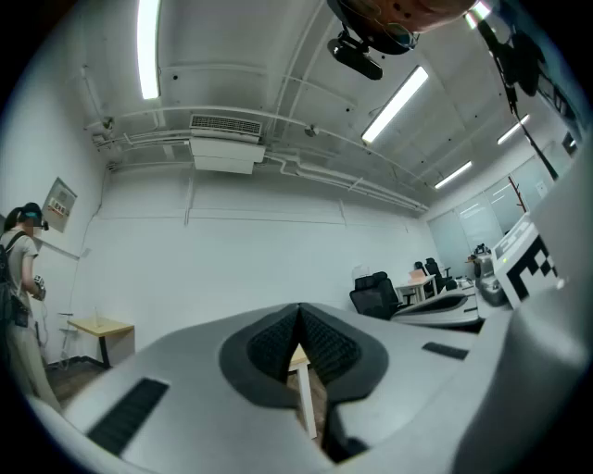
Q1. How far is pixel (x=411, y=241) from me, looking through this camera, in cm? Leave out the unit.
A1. 316.8

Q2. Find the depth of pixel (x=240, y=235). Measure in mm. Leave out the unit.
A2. 1604

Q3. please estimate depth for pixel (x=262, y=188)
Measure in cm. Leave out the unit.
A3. 195.9

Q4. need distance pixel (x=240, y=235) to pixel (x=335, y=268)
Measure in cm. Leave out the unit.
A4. 136.4

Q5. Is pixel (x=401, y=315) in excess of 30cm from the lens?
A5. No

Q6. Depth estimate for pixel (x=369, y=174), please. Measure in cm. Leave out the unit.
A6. 276.0

